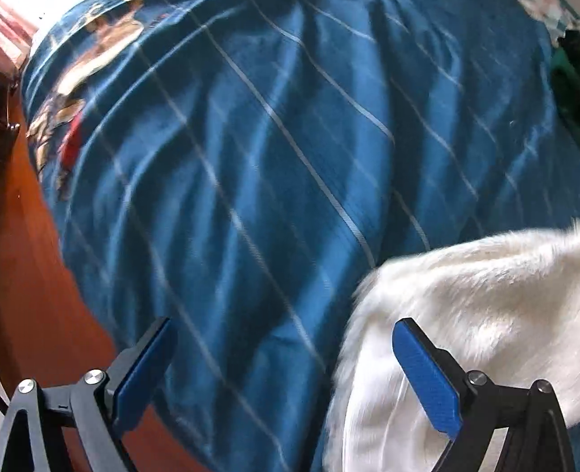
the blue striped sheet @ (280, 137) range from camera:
20.4 centimetres.
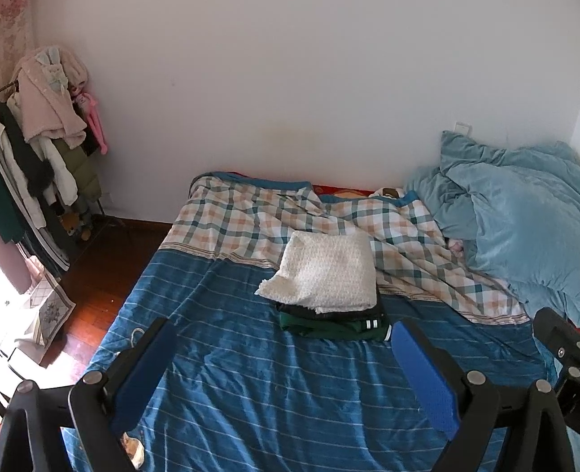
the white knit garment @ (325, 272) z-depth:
78.6 centimetres.
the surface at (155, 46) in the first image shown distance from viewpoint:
20.1 centimetres.
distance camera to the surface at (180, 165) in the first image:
19.7 centimetres.
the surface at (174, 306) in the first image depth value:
18.6 centimetres.
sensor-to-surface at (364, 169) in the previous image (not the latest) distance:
20.4 centimetres.
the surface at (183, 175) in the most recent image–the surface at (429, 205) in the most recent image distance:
134.2 centimetres.
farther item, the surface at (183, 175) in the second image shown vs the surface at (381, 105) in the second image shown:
The surface at (183, 175) in the second image shown.
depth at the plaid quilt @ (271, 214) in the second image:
121.4 centimetres.
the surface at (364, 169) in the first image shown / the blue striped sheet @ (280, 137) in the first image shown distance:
6.9 centimetres.
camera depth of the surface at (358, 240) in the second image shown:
87.8 centimetres.
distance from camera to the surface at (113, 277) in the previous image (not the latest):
18.4 centimetres.
